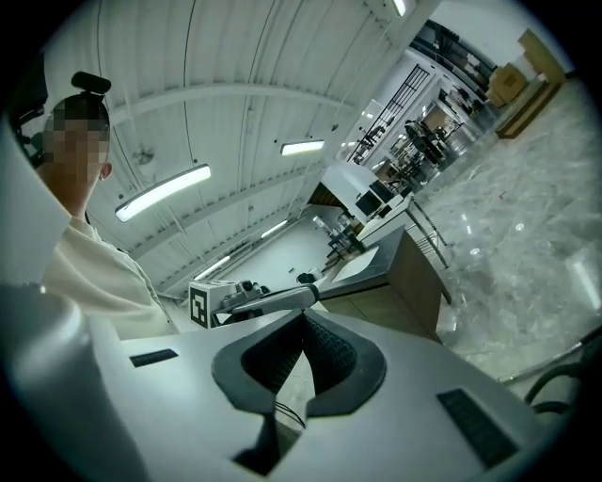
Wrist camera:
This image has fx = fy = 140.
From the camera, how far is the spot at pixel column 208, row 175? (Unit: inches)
The depth of the spot at pixel column 208, row 175 is 58.6 inches.
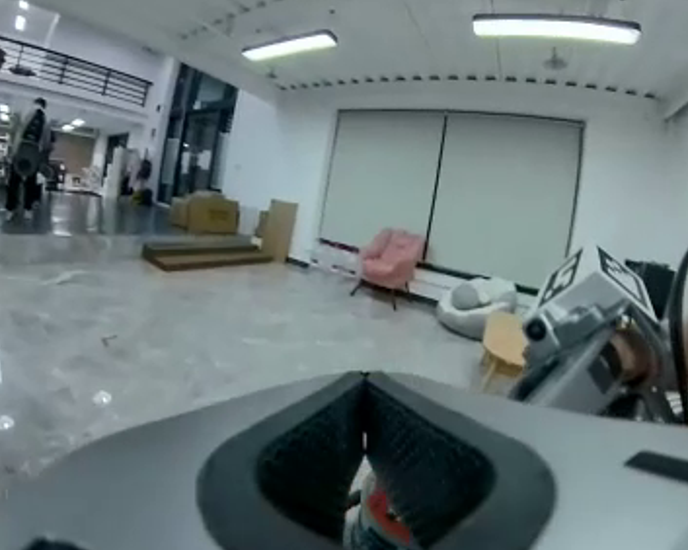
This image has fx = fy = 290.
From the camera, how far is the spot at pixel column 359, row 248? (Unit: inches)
The depth of the spot at pixel column 359, row 248 is 165.6 inches.
